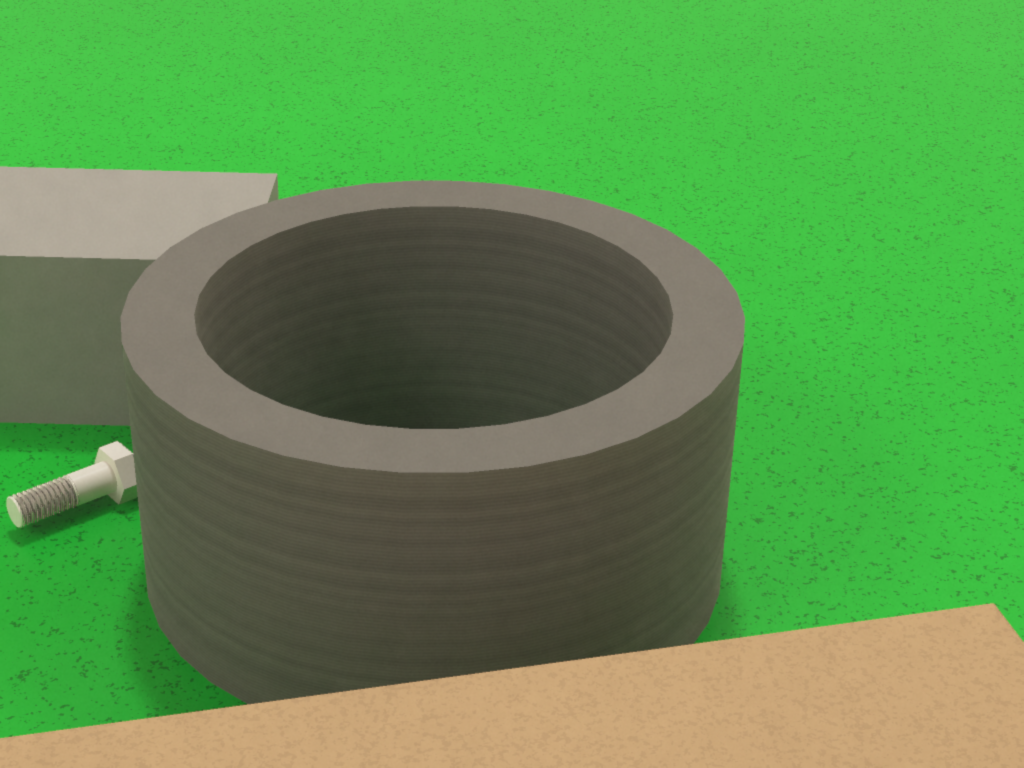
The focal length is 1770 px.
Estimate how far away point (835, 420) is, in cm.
34.8
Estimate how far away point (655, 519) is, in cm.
26.1
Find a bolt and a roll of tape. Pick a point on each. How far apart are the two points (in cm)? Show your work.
Bolt: at (78, 487), depth ≈ 31.0 cm
Roll of tape: at (429, 516), depth ≈ 24.4 cm
Offset across the image ≈ 6.5 cm
Depth offset = 31.0 - 24.4 = 6.6 cm
Straight-line distance = sqrt(offset across the image^2 + depth offset^2) = sqrt(6.5^2 + 6.6^2) = 9.3 cm
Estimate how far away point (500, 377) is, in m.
0.332
